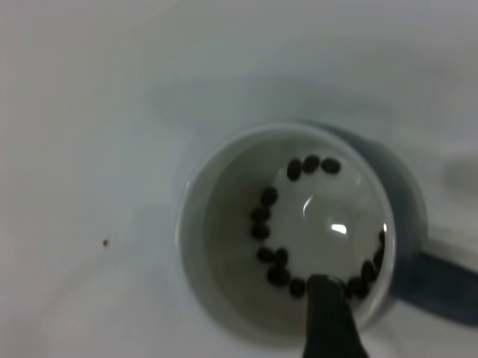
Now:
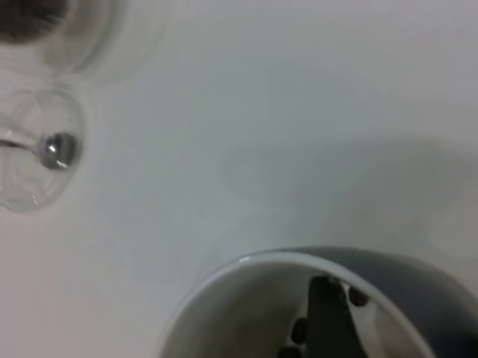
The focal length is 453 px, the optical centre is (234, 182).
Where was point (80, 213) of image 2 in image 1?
out of view
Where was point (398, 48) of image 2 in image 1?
out of view
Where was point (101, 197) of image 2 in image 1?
out of view
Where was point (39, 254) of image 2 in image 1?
out of view
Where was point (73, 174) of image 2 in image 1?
out of view
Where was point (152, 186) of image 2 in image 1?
out of view
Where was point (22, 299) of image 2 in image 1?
out of view
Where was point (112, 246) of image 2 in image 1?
out of view
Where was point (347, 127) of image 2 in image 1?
[105, 25]
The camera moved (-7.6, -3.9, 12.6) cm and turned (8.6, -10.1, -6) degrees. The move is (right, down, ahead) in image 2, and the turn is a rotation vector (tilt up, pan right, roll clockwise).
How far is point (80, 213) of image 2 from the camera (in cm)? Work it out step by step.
In image 1: out of view, so can't triangulate
Estimated depth: about 30.2 cm
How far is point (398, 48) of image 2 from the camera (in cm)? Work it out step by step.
In image 1: out of view, so can't triangulate
Estimated depth: about 21.2 cm
